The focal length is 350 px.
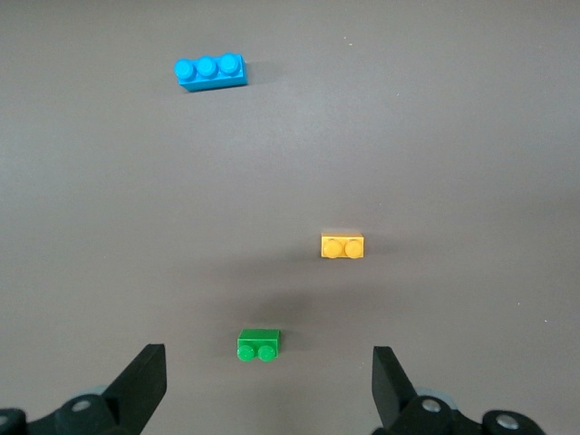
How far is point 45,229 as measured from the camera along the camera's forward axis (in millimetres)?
571

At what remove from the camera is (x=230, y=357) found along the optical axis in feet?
1.941

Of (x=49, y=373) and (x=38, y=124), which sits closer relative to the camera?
(x=38, y=124)

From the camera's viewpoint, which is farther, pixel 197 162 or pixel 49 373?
pixel 49 373

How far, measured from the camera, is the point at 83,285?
58.3 cm

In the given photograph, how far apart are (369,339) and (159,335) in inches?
13.82

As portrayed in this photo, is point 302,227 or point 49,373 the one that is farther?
point 49,373

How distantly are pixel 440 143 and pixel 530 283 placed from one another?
0.268 metres

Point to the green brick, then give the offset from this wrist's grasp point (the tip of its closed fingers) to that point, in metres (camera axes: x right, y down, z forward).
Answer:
(258, 345), offset (-0.042, 0.130, 0.379)

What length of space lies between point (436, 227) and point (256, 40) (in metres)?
0.394

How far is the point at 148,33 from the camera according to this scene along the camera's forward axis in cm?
52.1

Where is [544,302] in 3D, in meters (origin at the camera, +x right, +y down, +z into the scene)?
(0.404, 0.130, 0.559)

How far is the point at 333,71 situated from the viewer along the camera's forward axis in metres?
0.521

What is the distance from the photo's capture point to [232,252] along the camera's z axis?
1.856 ft

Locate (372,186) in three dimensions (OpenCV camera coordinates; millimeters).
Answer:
(124, -54, 543)

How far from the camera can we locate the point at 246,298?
576mm

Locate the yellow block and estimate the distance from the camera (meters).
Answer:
(343, 246), 0.515 meters

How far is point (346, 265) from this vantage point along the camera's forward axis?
0.563m

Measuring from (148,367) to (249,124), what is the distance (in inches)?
17.83

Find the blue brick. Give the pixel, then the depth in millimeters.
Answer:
[210, 72], 481 millimeters
